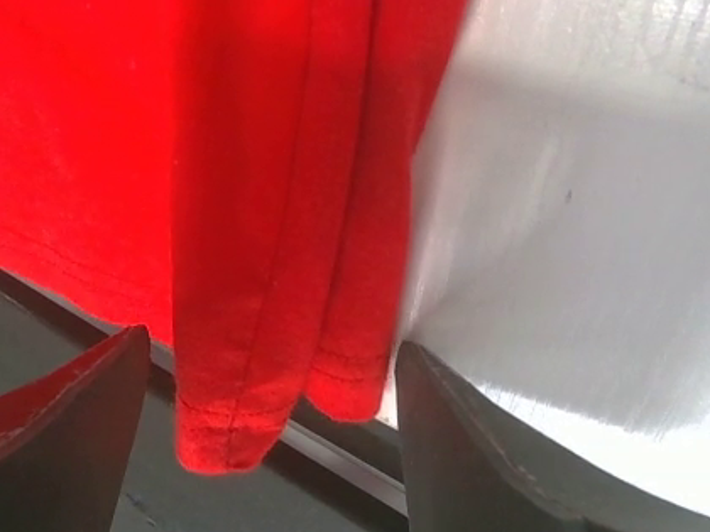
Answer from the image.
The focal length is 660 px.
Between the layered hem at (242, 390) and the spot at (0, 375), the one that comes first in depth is the layered hem at (242, 390).
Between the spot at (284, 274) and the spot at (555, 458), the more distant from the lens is the spot at (284, 274).
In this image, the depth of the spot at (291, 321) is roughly 15 centimetres.
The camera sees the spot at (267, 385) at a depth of 16 centimetres.
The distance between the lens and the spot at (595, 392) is 14 centimetres.
